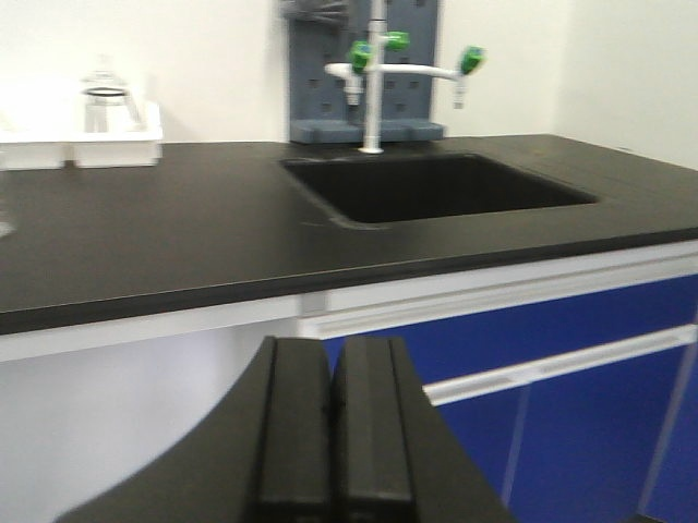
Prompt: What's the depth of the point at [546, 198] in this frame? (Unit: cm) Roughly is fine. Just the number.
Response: 109

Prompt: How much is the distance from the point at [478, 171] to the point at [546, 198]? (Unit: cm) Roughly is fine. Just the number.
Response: 23

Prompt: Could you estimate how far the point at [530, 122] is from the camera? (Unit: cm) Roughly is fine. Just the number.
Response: 164

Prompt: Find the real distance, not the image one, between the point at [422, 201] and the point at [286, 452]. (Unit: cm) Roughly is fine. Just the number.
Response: 122

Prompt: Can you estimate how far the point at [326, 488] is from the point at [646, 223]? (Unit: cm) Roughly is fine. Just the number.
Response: 89

